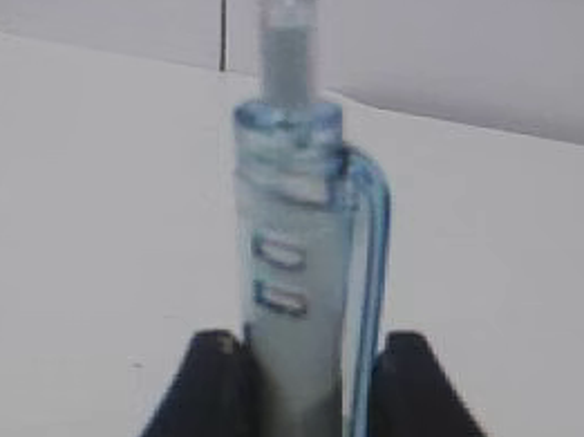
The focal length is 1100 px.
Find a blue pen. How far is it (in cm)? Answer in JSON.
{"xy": [314, 202], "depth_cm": 10.5}
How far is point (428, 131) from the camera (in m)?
0.865
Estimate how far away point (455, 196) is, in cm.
73.9
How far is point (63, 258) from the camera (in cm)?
63.5
